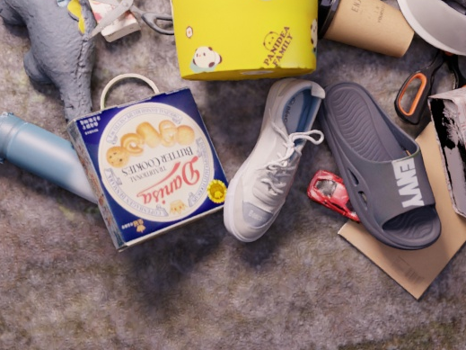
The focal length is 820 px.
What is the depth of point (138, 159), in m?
1.095
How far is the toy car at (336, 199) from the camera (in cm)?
116.6
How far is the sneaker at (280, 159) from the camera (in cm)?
113.1
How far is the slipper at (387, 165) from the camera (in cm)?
113.1
